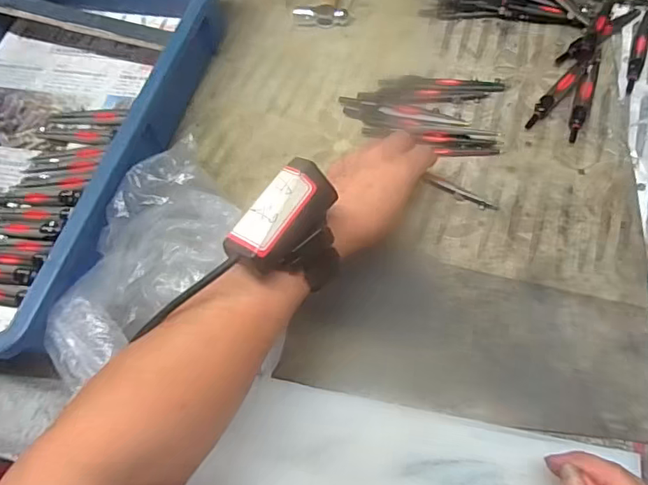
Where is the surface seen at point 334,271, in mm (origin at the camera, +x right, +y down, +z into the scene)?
(10, 23, 423)

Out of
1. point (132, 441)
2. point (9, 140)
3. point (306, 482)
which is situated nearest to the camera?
point (132, 441)

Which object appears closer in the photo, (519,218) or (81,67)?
(519,218)

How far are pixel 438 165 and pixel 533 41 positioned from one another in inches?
7.92

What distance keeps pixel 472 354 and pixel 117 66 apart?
485 millimetres

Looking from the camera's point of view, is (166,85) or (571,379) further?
(166,85)

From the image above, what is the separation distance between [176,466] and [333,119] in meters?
0.35

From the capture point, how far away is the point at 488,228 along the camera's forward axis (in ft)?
1.43

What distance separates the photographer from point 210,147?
0.52 meters

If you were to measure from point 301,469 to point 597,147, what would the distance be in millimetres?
378

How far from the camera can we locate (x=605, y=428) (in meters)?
0.35

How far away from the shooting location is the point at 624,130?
45.6 cm

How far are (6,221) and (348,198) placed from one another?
1.075 ft

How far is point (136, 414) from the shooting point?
25.6 cm

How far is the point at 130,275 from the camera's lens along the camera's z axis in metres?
0.43

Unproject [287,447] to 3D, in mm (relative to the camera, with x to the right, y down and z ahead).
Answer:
(-24, 142, 366)

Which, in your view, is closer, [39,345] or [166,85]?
[39,345]

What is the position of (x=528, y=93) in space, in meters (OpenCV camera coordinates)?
(0.211, -0.153, 0.499)

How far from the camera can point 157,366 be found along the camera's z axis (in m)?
0.27

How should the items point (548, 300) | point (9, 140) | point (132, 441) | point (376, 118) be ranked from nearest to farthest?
point (132, 441)
point (548, 300)
point (376, 118)
point (9, 140)

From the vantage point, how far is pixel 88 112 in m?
0.55

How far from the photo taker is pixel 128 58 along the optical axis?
0.58 meters

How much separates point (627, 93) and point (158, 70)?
1.477 ft
